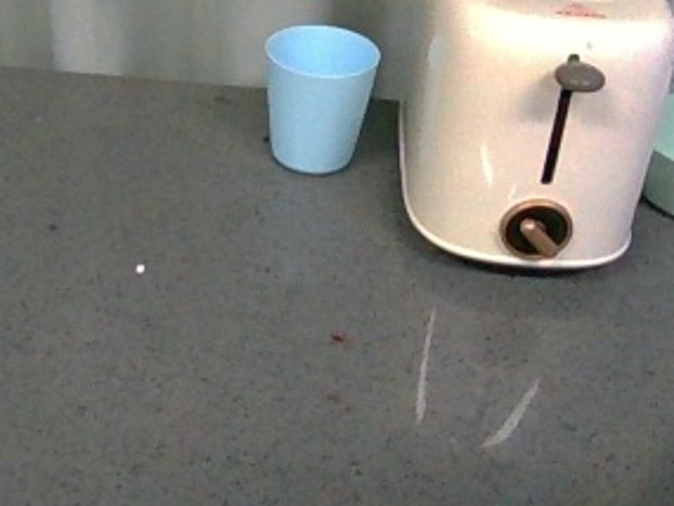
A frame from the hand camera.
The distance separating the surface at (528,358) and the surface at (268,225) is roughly 0.177m.
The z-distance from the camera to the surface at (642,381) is 0.520m.
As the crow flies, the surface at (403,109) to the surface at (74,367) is 0.334m.
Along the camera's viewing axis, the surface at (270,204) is 0.619m out.
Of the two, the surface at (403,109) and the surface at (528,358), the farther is the surface at (403,109).
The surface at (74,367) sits 0.480m from the camera.
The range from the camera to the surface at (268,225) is 0.598m.
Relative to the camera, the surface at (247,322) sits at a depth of 0.523m.
